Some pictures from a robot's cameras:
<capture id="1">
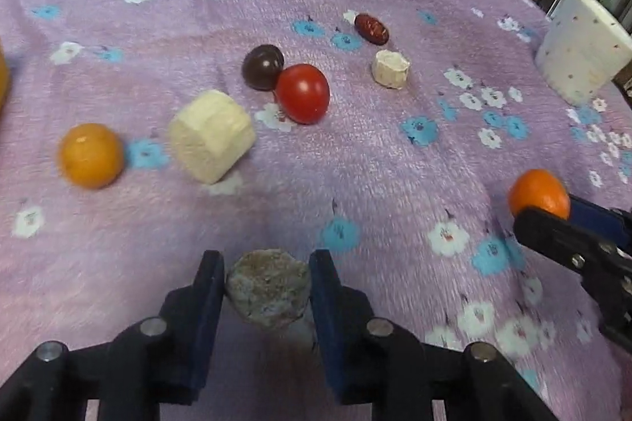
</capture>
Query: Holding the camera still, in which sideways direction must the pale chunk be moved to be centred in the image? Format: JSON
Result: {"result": "right"}
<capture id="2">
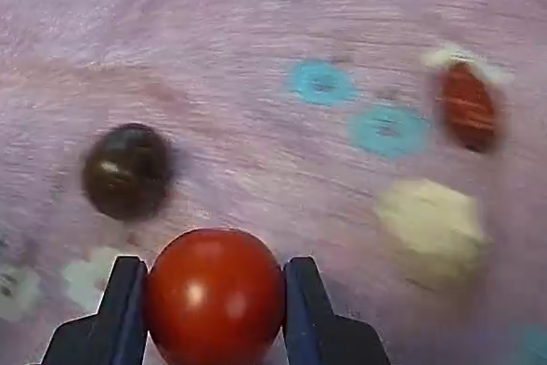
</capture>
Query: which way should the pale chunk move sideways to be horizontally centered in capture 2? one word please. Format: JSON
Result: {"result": "left"}
